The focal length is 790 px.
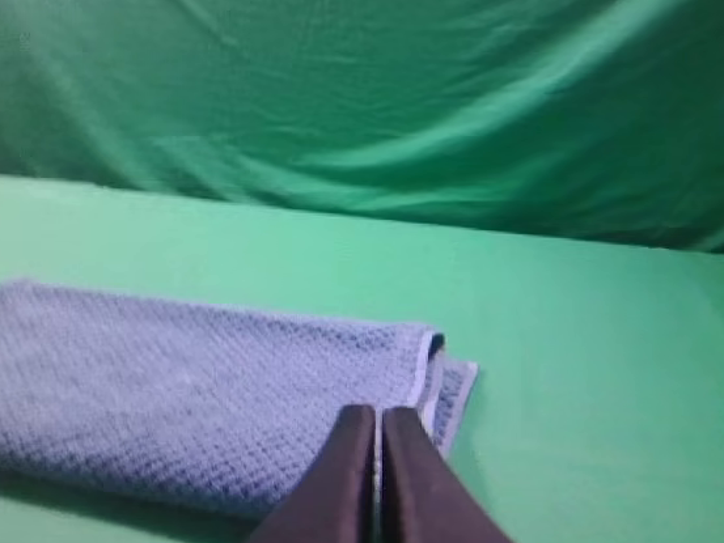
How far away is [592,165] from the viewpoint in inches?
32.40

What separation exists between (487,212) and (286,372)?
0.395m

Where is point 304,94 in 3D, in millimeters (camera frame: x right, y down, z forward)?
(-62, -190, 866)

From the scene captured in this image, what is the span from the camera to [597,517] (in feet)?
1.459

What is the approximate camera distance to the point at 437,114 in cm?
83.9

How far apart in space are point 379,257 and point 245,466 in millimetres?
394

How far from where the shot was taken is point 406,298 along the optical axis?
704 mm

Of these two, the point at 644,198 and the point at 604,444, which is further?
the point at 644,198

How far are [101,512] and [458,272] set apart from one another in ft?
1.362

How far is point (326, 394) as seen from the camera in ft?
1.680

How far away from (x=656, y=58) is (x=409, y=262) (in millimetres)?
300

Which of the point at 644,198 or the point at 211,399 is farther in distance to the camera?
the point at 644,198

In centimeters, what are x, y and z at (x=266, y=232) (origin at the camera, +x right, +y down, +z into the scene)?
(-10.3, -4.2, 86.1)

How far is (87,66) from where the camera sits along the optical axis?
2.964 feet

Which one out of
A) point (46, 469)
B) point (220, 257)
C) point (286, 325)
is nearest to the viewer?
point (46, 469)

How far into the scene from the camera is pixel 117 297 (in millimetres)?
645

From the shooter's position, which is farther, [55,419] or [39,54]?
[39,54]

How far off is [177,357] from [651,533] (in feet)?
1.073

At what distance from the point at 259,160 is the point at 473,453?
0.513 meters

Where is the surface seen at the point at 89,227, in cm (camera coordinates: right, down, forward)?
(-29.0, -4.7, 85.3)

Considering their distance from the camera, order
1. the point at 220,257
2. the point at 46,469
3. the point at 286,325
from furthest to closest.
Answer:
1. the point at 220,257
2. the point at 286,325
3. the point at 46,469

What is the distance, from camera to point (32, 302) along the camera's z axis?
638mm

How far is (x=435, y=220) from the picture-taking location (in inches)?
34.71
